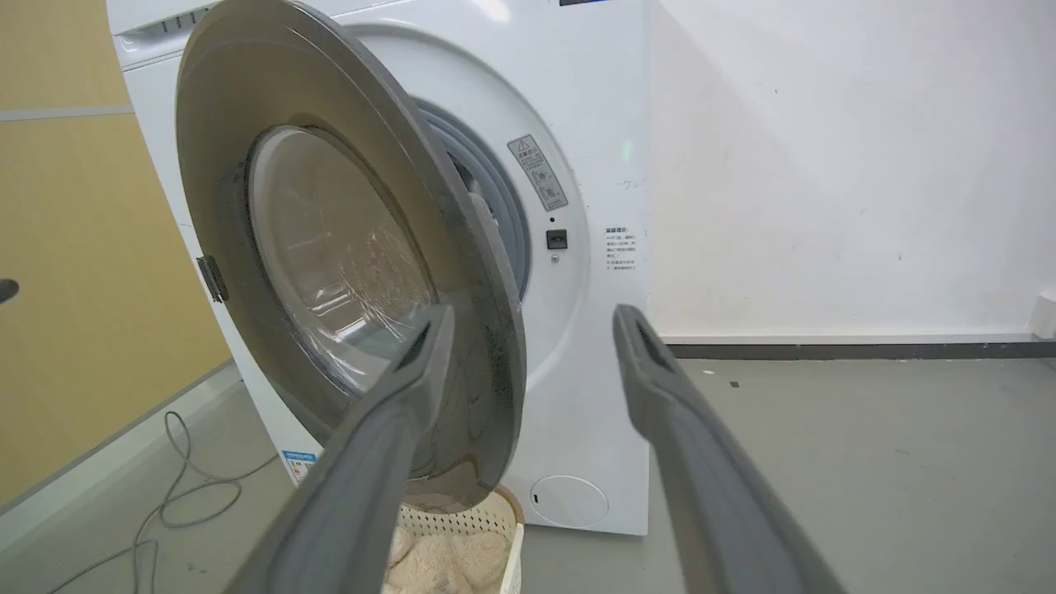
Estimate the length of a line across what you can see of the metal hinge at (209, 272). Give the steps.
Actual size: about 6.4 cm
Edges: (203, 256), (222, 302)
Size in the image = sqrt((222 - 203)^2 + (302 - 256)^2) = 50 px
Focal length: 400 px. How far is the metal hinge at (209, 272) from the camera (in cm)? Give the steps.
Depth = focal length * actual size / size in the image = 400 * 6.4 / 50 = 51.2 cm
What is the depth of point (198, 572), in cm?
66.0
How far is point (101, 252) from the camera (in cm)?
89.1
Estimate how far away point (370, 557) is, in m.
0.06
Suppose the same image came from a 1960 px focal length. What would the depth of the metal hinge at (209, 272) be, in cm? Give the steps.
Depth = focal length * actual size / size in the image = 1960 * 6.4 / 50 = 250.9 cm
